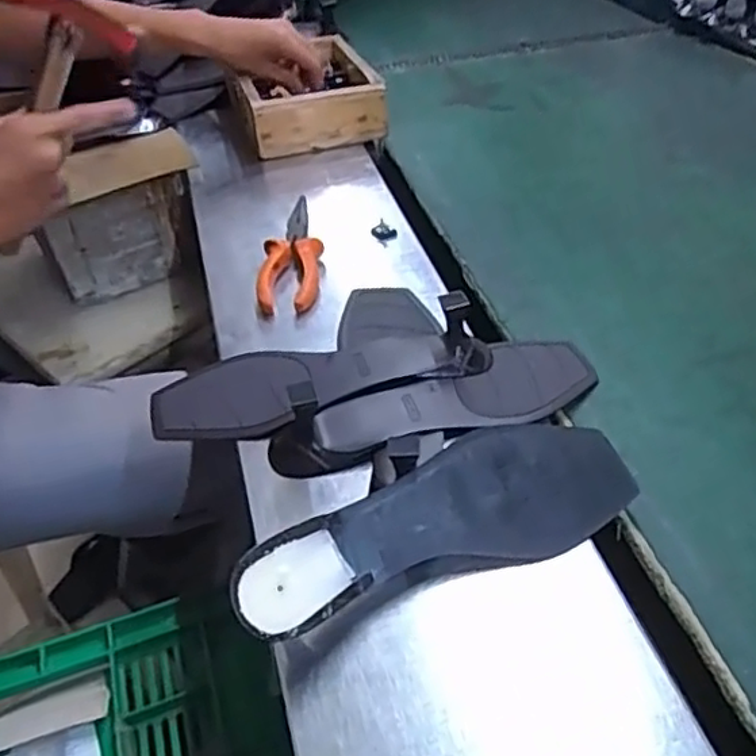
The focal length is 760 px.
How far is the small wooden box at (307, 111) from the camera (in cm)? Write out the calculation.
Edges: (246, 133), (379, 74)
True size across the line of sight: about 17.1 cm
Size in the image = sqrt((379 - 246)^2 + (133 - 74)^2) = 145 px
Depth = focal length * true size / size in the image = 760 * 17.1 / 145 = 89.6 cm
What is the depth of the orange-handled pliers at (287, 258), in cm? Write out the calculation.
Edges: (305, 196), (294, 309)
True size across the line of sight: about 10.2 cm
Size in the image = sqrt((305 - 294)^2 + (309 - 196)^2) = 114 px
Depth = focal length * true size / size in the image = 760 * 10.2 / 114 = 68.0 cm
